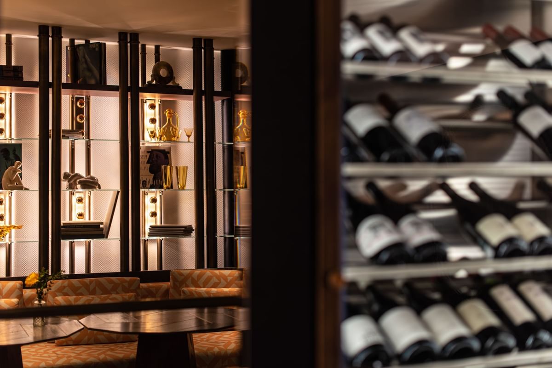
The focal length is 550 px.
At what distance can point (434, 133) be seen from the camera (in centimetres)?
115

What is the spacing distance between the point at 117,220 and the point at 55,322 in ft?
5.68

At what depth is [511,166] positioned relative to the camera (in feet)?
3.82

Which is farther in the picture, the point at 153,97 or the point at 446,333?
the point at 153,97

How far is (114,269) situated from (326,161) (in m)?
4.41

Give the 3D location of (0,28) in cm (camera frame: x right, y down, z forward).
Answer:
(-220, -124, 441)

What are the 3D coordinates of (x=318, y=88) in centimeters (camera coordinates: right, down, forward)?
(8, -18, 102)

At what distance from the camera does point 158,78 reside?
192 inches

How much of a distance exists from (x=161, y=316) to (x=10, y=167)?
2.05m

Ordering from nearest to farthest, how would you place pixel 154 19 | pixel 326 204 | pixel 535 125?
pixel 326 204 → pixel 535 125 → pixel 154 19

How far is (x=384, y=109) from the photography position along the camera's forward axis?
1.14 m

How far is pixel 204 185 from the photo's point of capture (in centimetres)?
496

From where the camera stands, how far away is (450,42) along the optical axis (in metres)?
1.20

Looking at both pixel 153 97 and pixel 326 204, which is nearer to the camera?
pixel 326 204

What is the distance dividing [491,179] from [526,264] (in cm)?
20

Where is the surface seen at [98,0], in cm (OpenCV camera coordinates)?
(-127, -131, 394)

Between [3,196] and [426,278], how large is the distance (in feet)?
14.3

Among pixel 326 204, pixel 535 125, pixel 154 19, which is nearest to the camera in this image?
pixel 326 204

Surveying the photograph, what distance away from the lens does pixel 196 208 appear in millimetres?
4902

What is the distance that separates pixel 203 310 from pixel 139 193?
59.6 inches

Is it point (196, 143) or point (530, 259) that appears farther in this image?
point (196, 143)

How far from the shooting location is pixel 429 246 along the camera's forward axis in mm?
1123

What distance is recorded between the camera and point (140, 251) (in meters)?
4.97
